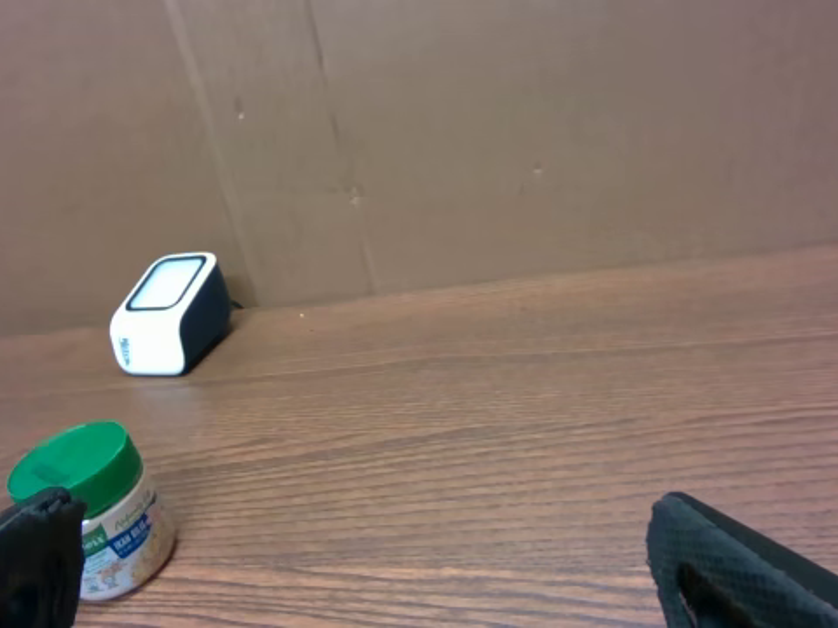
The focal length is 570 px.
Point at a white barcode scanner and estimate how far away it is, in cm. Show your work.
Position in the image: (168, 325)
Edge pixels: (114, 314), (229, 314)
Apparent span = 229 - 114 = 115 px
Physical span ≈ 11.6 cm
Distance = focal length × physical span / apparent span = 570 × 11.6 / 115 = 57.5 cm
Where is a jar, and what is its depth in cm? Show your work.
Position in the image: (88, 461)
Edge pixels: (55, 436), (132, 589)
Apparent span = √((132 - 55)² + (589 - 436)²) = 171 px
Physical span ≈ 10.0 cm
Distance = focal length × physical span / apparent span = 570 × 10.0 / 171 = 33.3 cm
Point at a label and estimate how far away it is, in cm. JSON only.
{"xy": [126, 534], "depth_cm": 31.8}
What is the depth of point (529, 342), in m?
0.494
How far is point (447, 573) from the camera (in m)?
0.301
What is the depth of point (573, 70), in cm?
52.2
